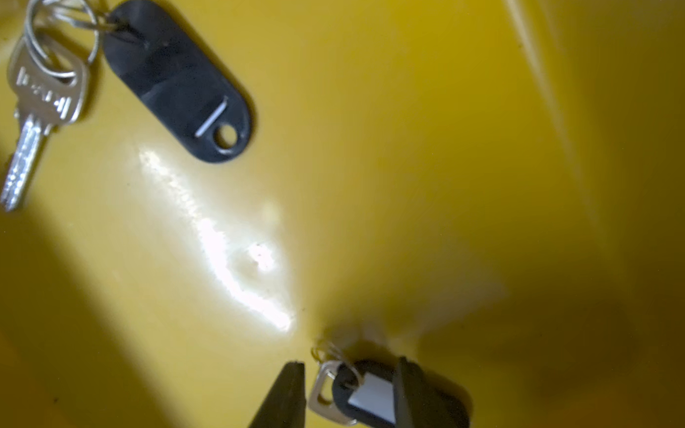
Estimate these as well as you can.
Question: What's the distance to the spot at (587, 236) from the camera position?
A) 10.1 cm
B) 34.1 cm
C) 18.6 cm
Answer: A) 10.1 cm

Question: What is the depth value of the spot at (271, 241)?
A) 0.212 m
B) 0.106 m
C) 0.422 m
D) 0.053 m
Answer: B) 0.106 m

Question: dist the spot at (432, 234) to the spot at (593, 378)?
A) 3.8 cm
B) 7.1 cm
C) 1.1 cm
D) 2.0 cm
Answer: B) 7.1 cm

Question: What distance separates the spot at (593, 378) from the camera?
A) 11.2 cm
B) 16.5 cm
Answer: A) 11.2 cm

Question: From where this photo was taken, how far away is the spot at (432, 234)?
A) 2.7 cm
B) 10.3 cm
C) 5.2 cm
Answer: B) 10.3 cm

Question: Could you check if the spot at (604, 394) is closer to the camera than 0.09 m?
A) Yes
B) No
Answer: B) No

